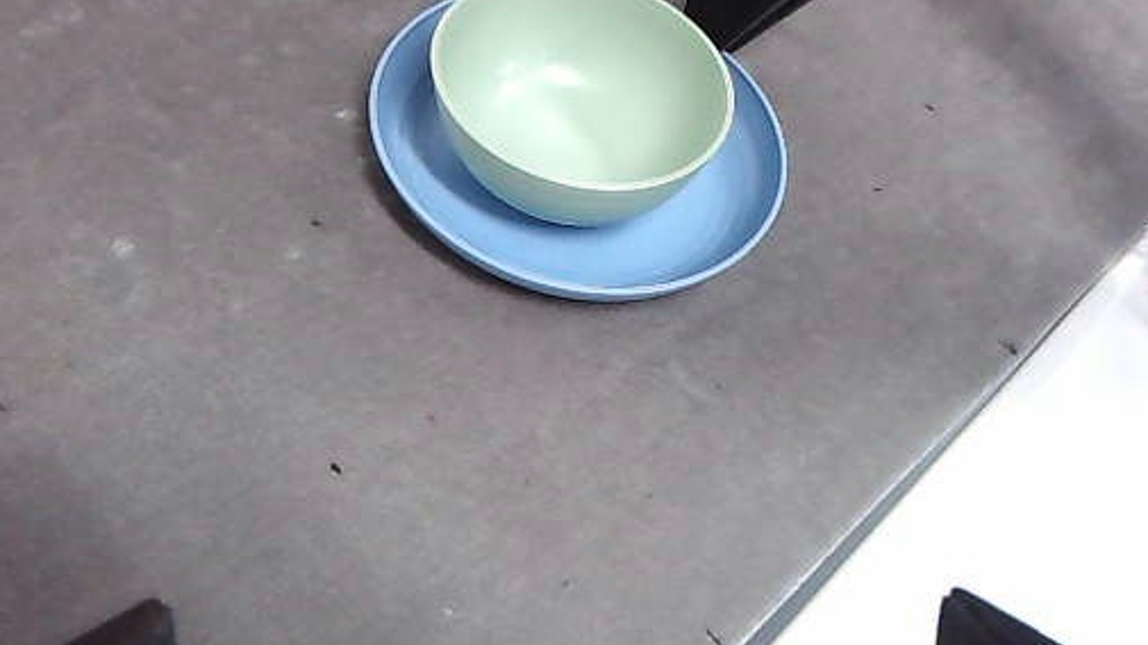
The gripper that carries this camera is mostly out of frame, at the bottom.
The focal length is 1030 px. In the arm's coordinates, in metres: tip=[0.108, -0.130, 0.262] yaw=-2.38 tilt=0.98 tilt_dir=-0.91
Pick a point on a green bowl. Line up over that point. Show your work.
Green bowl: pixel (585, 101)
Spot straight below the gripper: below the image
Error right in the image ≈ 0.044 m
Error up in the image ≈ 0.369 m
Image right, in the arm's axes = (cos(yaw), sin(yaw)) = (cos(-2.38), sin(-2.38)) = (-0.724, -0.690)
Image up, in the arm's axes = (-sin(yaw), cos(yaw)) = (0.690, -0.724)
Move = error right · image right + error up · image up = 0.044 · (-0.724, -0.690) + 0.369 · (0.690, -0.724) = (0.223, -0.298) m
Target = tip + move = (0.108, -0.130) + (0.223, -0.298) = (0.331, -0.428) m
Length of the move = √(0.223² + (-0.298)²) = 0.372 m
Lined up to begin with (within 0.02 m)? 0.372 ≥ 0.02, so no
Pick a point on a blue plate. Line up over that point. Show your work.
Blue plate: pixel (671, 248)
Spot straight below the gripper: below the image
Error right in the image ≈ 0.085 m
Error up in the image ≈ 0.281 m
Image right, in the arm's axes = (cos(yaw), sin(yaw)) = (cos(-2.38), sin(-2.38)) = (-0.724, -0.690)
Image up, in the arm's axes = (-sin(yaw), cos(yaw)) = (0.690, -0.724)
Move = error right · image right + error up · image up = 0.085 · (-0.724, -0.690) + 0.281 · (0.690, -0.724) = (0.132, -0.262) m
Target = tip + move = (0.108, -0.130) + (0.132, -0.262) = (0.240, -0.392) m
Length of the move = √(0.132² + (-0.262)²) = 0.293 m
Lined up to begin with (within 0.02 m)? 0.293 ≥ 0.02, so no
